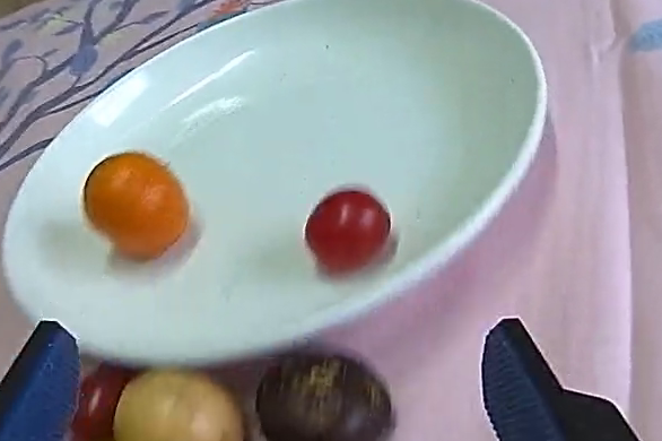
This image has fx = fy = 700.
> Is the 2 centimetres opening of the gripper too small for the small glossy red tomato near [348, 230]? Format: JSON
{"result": true}
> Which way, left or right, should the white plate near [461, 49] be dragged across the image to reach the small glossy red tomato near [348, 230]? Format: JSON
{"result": "left"}
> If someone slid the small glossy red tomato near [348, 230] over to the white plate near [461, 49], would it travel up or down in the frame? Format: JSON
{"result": "up"}
